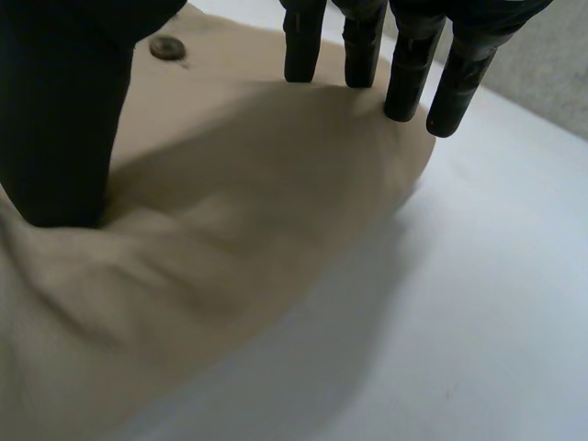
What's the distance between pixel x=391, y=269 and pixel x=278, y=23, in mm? The distance is about 417 millimeters.
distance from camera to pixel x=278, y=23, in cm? Approximately 53.1 centimeters.
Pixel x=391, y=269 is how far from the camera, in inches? Pixel x=391, y=269 sits about 11.6 inches away.
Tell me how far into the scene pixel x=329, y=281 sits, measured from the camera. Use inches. Its depth is about 10.9 inches.
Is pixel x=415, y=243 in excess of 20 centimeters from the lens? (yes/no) yes
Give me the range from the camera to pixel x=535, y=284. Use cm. Roughly 31.3 centimeters from the viewpoint.
